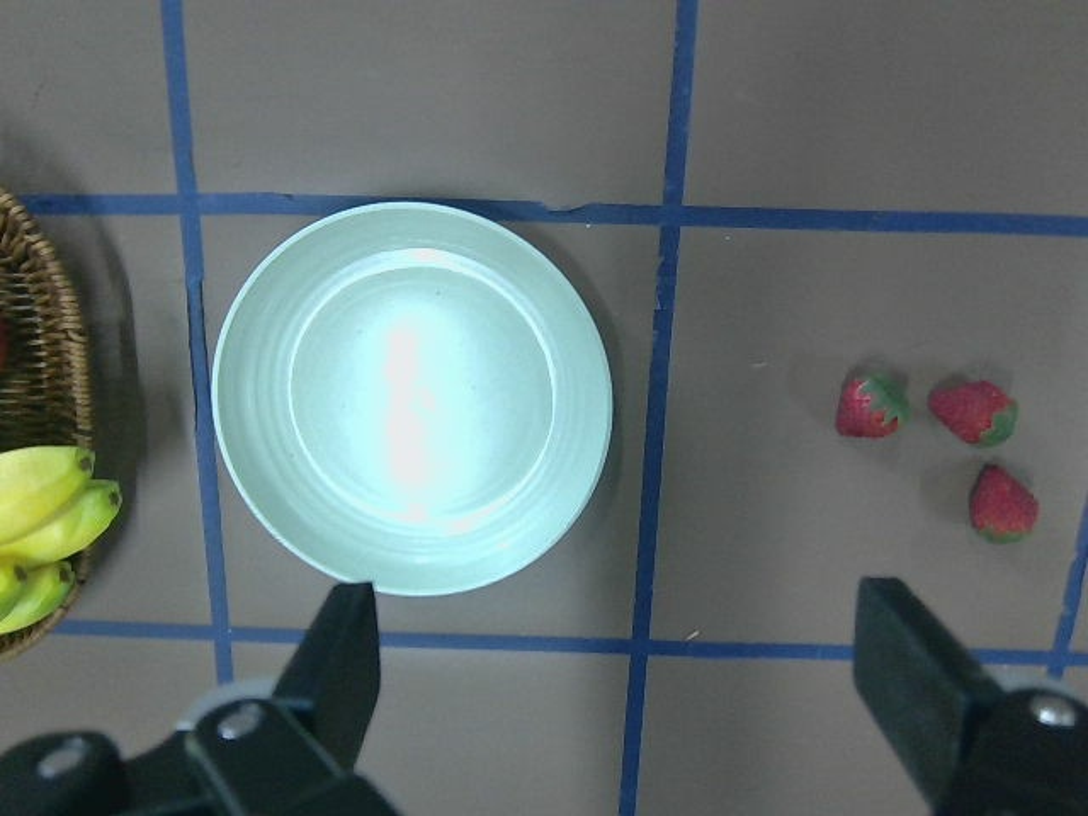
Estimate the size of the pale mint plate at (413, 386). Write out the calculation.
True span ≈ 19.6 cm
Edge pixels: (213, 398), (611, 398)
Apparent span = 611 − 213 = 398 px
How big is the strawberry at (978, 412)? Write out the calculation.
True span ≈ 3.5 cm
Edge pixels: (948, 388), (1007, 435)
Apparent span = √((1007 − 948)² + (435 − 388)²) = 75 px
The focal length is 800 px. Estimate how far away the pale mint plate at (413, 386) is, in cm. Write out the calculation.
Distance = focal length × true span ÷ apparent span = 800 × 19.6 ÷ 398 = 39.4 cm
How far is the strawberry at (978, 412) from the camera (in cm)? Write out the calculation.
Distance = focal length × true span ÷ apparent span = 800 × 3.5 ÷ 75 = 37.3 cm
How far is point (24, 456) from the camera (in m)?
0.33
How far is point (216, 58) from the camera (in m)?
0.37
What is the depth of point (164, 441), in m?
0.42
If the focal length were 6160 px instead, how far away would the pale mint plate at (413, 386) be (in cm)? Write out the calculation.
Distance = focal length × true span ÷ apparent span = 6160 × 19.6 ÷ 398 = 303.4 cm
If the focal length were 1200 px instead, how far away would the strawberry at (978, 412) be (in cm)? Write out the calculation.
Distance = focal length × true span ÷ apparent span = 1200 × 3.5 ÷ 75 = 56.0 cm
